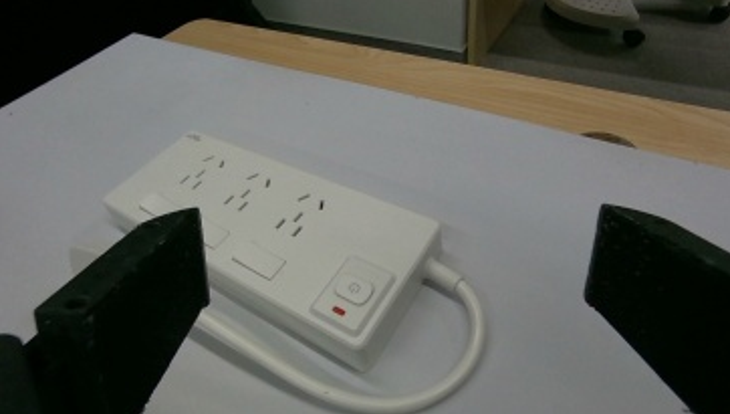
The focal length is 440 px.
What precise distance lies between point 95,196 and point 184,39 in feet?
1.025

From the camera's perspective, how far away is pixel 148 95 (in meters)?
0.432

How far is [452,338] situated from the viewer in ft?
0.730

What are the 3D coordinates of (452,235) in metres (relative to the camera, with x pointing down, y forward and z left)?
(0.017, 0.268, -0.053)

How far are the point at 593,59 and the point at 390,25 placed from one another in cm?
68.8

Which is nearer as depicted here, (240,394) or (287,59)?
(240,394)

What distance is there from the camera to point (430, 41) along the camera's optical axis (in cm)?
148.0

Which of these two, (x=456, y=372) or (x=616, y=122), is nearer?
(x=456, y=372)

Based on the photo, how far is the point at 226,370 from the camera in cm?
22.5

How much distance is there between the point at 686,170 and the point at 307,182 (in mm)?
241

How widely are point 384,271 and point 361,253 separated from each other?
1.8 cm

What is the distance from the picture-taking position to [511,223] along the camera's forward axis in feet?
0.878

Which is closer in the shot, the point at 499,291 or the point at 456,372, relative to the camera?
the point at 456,372

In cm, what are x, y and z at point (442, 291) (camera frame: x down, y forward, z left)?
(4.6, 24.1, -4.2)

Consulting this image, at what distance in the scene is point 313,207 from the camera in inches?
10.35

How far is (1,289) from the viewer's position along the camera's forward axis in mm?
282

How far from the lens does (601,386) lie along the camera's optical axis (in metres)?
0.199
